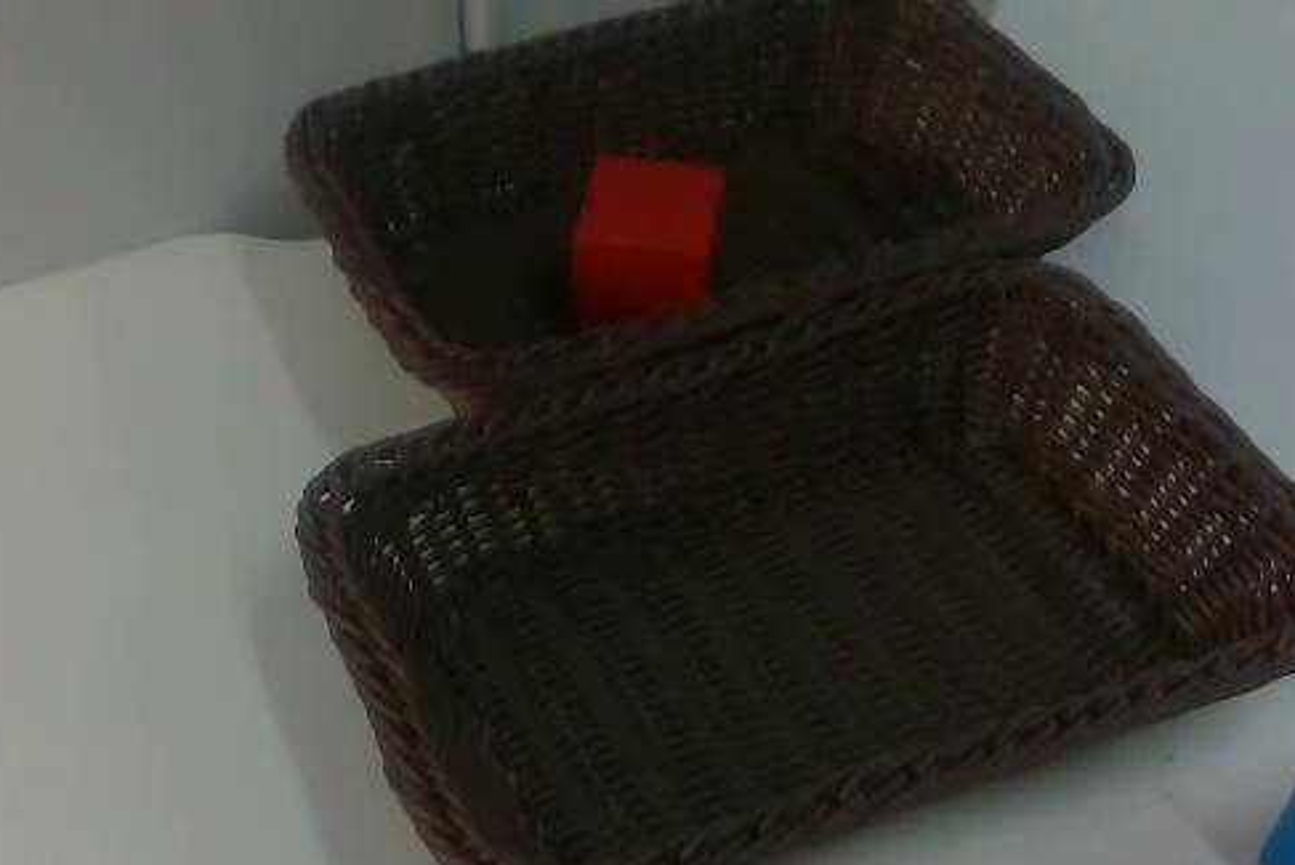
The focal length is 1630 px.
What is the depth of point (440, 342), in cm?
55.5
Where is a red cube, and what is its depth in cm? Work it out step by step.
Position in the image: (652, 211)
Edge pixels: (575, 238), (710, 252)
Span in pixels = √((710 − 575)² + (252 − 238)²) = 136 px
Actual span ≈ 4.9 cm
Depth = focal length × actual span ÷ span in pixels = 1630 × 4.9 ÷ 136 = 58.7 cm
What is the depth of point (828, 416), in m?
0.581
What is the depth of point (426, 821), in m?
0.443
